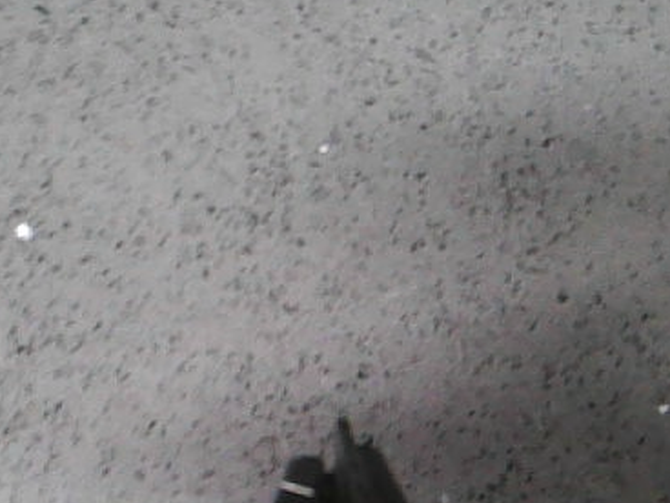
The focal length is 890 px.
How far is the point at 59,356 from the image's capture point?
9.25 inches

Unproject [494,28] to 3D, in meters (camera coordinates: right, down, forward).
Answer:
(0.044, -0.061, 0.249)

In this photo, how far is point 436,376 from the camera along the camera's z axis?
0.760 feet

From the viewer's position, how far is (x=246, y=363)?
0.233m

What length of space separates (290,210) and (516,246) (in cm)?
6.1

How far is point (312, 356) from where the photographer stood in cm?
23.3

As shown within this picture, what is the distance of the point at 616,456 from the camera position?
227mm

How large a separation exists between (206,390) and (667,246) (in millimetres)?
126

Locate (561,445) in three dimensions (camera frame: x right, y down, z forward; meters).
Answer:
(0.058, 0.049, 0.228)

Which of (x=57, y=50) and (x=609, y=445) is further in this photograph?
(x=57, y=50)

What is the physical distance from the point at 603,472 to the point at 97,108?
6.49 inches

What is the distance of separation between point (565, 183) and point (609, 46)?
4.0 cm

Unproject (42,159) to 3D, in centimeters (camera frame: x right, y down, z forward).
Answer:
(-8.0, -2.5, 24.5)

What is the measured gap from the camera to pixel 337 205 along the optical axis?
241 millimetres

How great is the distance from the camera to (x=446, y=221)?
9.42 inches

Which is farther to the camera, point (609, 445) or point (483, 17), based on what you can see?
point (483, 17)

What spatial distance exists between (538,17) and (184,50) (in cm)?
9.7

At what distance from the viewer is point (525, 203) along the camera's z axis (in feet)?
0.787

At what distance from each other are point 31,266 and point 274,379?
72 mm

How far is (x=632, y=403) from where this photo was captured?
0.753 feet

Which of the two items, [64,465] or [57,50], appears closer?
[64,465]
